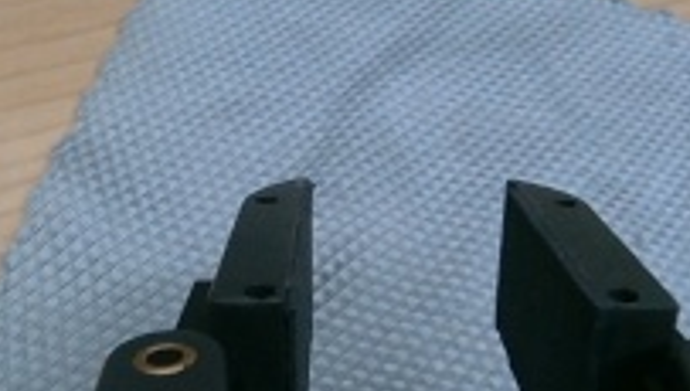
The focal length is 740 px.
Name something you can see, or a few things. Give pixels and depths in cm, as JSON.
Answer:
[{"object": "cloth", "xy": [637, 185], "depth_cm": 16.5}]

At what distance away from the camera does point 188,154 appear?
6.15 inches

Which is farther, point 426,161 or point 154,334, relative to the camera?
point 426,161

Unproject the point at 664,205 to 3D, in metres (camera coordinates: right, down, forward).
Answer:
(0.070, 0.002, 0.163)

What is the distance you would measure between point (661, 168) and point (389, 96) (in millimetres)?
64

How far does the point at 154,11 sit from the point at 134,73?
0.79 inches

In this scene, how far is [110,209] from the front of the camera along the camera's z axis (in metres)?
0.147

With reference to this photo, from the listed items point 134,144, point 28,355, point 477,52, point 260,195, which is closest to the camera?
point 260,195

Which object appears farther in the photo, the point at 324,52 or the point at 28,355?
the point at 324,52

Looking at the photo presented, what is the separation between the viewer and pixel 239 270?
0.260ft

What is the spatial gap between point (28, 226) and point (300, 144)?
0.058 m

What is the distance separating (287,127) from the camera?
0.162m

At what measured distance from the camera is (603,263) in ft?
0.264

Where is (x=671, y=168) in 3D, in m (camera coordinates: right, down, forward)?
(0.074, -0.006, 0.169)

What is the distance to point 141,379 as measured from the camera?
2.57 inches

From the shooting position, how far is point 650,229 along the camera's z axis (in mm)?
160

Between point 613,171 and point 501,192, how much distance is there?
0.028 m

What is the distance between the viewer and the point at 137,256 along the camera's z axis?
0.142 metres
